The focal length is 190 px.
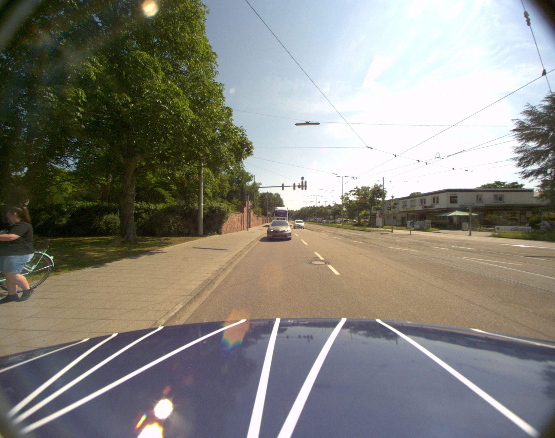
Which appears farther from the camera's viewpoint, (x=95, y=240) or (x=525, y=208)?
(x=525, y=208)

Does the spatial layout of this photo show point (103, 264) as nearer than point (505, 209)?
Yes

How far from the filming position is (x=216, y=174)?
902 centimetres

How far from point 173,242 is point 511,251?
18.6 metres

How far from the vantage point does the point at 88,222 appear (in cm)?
1288

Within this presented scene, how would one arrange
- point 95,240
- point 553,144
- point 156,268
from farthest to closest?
point 553,144
point 95,240
point 156,268

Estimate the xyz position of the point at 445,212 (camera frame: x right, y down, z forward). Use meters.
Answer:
(31.26, -1.64, 36.53)

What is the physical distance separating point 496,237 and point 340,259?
23.2 meters

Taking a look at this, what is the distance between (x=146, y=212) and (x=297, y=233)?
1474cm

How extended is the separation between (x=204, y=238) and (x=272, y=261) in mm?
7844

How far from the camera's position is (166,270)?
19.2 feet

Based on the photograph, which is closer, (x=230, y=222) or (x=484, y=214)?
(x=230, y=222)

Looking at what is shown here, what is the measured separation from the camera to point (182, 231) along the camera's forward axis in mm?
13674

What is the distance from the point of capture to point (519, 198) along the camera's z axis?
109 feet

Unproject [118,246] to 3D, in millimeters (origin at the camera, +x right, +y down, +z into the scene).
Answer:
(-7581, 1222, 9235)

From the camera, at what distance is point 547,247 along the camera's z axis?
12.0m

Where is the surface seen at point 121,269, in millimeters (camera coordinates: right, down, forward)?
(-4615, 1427, 5743)

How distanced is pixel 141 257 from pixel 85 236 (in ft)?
32.6

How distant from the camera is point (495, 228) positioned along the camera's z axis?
23.6 m

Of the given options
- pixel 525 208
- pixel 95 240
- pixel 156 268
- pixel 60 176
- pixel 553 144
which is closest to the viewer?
pixel 156 268

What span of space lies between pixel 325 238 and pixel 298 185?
28.6ft

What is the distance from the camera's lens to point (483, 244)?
1333 cm

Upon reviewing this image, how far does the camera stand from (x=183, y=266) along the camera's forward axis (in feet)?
20.6
